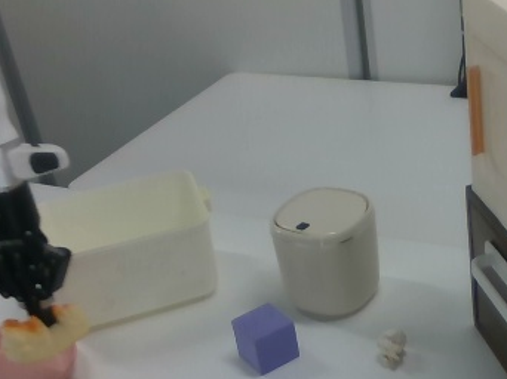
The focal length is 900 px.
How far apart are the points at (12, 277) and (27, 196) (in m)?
0.10
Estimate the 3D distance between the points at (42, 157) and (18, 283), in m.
0.16
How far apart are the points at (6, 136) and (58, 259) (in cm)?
15.1
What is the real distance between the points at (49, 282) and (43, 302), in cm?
3.8
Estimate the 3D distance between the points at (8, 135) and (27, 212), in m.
0.09
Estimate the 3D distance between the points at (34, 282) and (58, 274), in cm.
3.2
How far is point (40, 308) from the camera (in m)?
1.10
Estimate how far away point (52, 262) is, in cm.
105.7
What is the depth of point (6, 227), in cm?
103.4
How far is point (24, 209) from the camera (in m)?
1.04
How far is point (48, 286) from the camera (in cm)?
107.4
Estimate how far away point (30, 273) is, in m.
1.07
